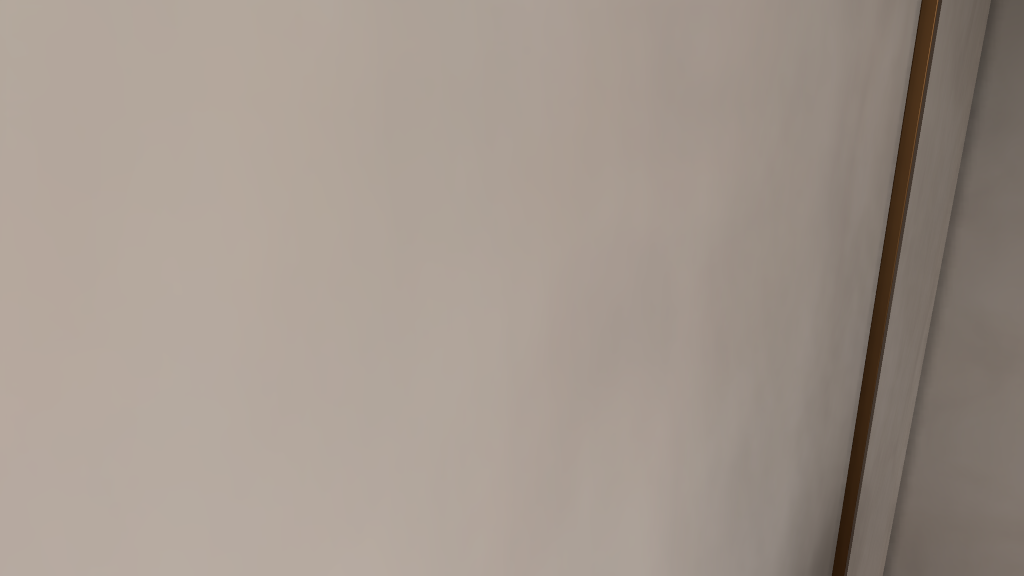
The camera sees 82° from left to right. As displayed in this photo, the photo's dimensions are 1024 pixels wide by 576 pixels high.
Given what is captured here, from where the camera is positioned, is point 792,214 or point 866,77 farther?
point 866,77

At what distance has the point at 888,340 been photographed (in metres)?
1.183

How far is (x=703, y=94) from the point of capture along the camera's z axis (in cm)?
31.8

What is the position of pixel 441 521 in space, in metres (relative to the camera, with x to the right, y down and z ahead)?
(-0.025, 0.082, 0.209)

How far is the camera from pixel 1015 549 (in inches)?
82.77

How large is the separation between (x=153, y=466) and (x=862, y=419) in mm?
1110

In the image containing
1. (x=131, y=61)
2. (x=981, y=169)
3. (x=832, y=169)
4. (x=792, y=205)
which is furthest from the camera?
(x=981, y=169)

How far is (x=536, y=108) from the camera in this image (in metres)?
0.211

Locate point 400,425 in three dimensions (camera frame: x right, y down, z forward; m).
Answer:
(-0.035, 0.043, 0.186)

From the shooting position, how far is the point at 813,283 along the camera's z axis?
0.592 m

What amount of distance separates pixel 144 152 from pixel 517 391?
152 millimetres

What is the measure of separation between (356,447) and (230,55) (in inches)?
4.26

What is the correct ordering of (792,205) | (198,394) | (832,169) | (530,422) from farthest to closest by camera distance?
(832,169) > (792,205) > (530,422) > (198,394)

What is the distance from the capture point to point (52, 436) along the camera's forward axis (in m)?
0.115

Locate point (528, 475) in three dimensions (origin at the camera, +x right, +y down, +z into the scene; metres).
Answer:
(0.007, 0.078, 0.247)

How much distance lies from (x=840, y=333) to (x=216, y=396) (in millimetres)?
787

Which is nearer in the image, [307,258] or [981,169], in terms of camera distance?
[307,258]

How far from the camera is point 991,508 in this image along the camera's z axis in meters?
2.118

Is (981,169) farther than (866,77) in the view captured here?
Yes

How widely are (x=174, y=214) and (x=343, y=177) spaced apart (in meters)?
0.043

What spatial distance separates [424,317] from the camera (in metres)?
0.186

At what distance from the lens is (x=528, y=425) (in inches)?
9.49

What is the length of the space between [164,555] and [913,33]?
100.3cm
